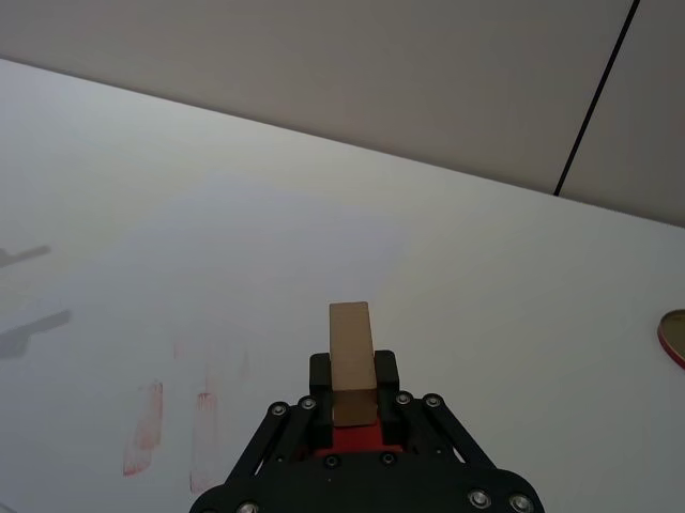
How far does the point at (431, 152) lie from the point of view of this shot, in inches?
19 in or so.
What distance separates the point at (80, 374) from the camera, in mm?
252 mm, roughly.
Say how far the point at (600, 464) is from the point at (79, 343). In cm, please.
~32 cm
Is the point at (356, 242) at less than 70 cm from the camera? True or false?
True.
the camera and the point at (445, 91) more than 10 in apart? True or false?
True.
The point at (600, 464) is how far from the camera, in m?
The camera is 0.23 m from the point at (600, 464).
